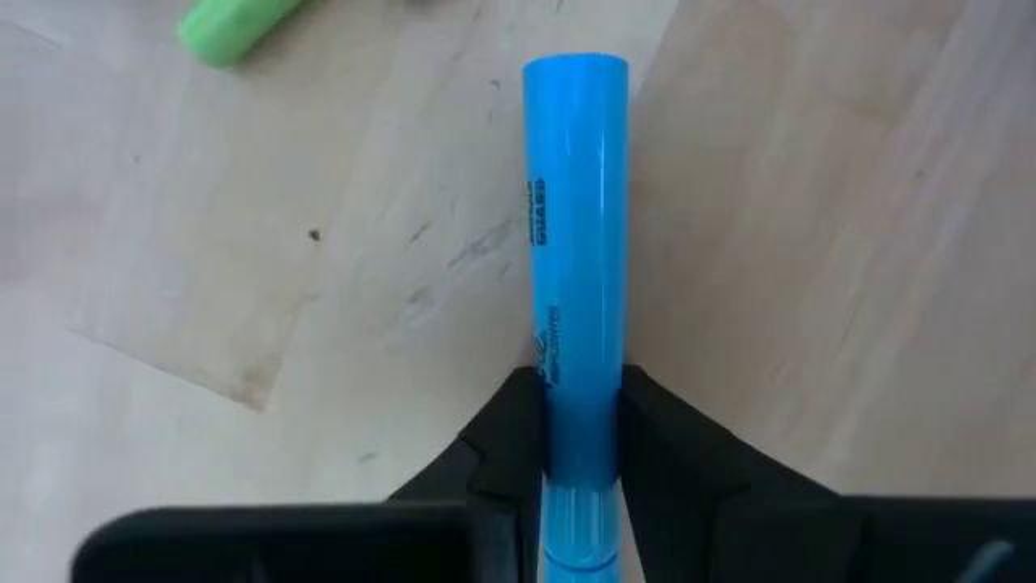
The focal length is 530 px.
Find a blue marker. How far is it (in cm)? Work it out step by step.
Pixel: (575, 243)
Edge pixels: (533, 318), (624, 318)
Apparent span = 624 - 533 = 91 px
Real span ≈ 1.5 cm
Depth = focal length * real span / apparent span = 530 * 1.5 / 91 = 8.7 cm
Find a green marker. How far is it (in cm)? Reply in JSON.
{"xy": [235, 25], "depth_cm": 8.3}
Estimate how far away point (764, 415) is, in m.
0.092
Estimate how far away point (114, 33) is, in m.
0.086
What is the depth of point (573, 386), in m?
0.087
